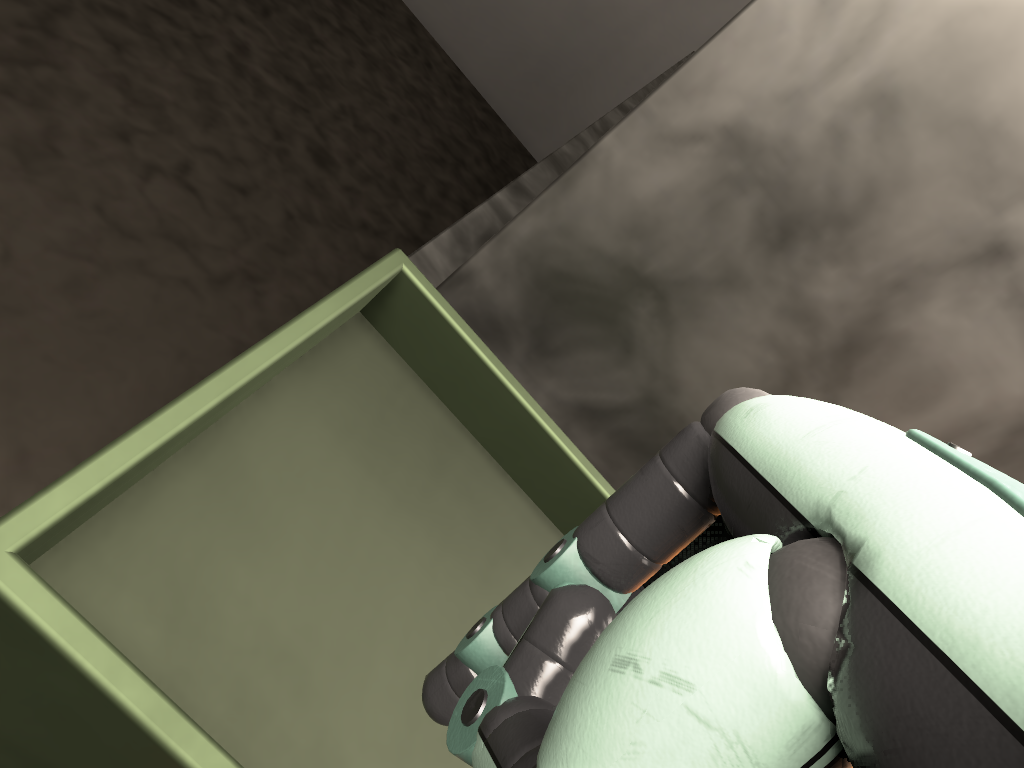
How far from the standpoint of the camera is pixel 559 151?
2.507 ft

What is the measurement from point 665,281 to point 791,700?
266 mm

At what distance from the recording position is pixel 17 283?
42.07 inches

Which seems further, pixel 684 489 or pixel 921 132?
pixel 921 132

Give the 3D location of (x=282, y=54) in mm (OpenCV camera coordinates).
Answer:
(-546, -784, 1800)

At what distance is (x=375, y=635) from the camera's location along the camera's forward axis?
0.235m

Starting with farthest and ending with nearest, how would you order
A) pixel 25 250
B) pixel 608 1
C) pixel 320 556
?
pixel 608 1 → pixel 25 250 → pixel 320 556

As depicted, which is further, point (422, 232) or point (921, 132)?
point (422, 232)

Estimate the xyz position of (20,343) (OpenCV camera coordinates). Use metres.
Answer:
(-0.668, -0.055, 1.029)

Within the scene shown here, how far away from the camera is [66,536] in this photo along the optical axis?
7.46 inches

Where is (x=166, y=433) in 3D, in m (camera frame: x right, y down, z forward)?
(-0.084, 0.012, 0.184)

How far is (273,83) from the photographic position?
1.718 metres

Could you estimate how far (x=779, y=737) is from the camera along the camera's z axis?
7.0 centimetres

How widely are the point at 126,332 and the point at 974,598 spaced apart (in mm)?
1257

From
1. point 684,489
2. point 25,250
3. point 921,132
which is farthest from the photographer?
point 25,250

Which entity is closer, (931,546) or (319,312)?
(931,546)

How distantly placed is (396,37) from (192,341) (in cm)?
141.9

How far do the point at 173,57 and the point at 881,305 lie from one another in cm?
161.5

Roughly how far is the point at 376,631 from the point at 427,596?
0.081 ft

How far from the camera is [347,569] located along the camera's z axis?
0.239m

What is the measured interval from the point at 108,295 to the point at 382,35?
1.379 meters

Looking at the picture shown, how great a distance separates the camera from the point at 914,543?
2.64 inches

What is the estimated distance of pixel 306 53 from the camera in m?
1.873
